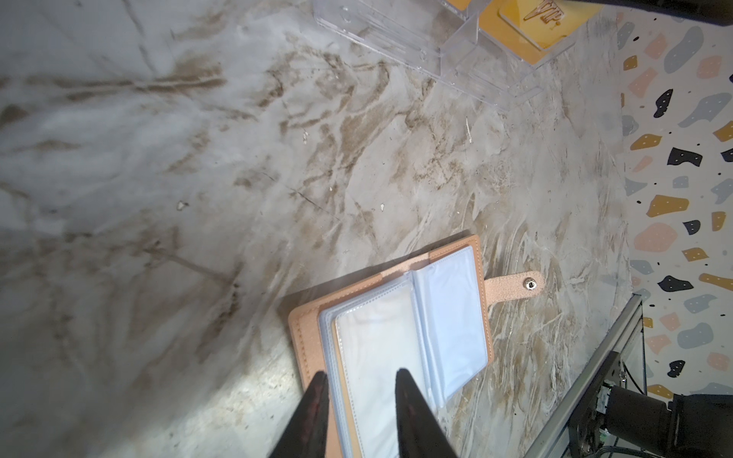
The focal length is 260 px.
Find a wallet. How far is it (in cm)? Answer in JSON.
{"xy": [408, 318], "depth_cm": 15.7}
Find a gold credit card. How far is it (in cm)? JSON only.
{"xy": [546, 20], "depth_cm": 18.7}
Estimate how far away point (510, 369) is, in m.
0.249
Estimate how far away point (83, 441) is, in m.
0.088
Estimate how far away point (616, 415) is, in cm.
34.6
